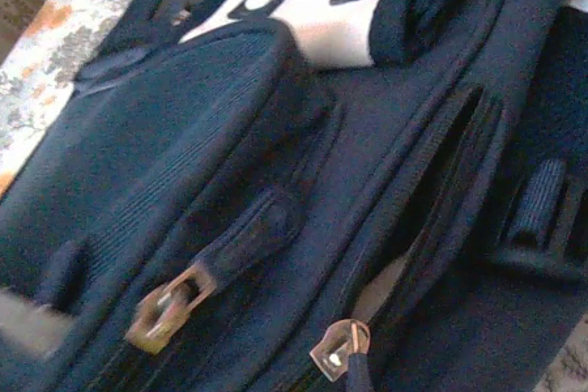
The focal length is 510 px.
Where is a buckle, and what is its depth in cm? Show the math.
Location: (565, 229)
Edges: (552, 277), (585, 180)
Size in the image = sqrt((585 - 552)^2 + (277 - 180)^2) = 102 px
Physical size ≈ 2.8 cm
Distance from the camera = focal length * physical size / size in the image = 510 * 2.8 / 102 = 14.0 cm
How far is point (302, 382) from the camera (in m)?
0.115
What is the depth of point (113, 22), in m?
0.469
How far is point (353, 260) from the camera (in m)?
0.121
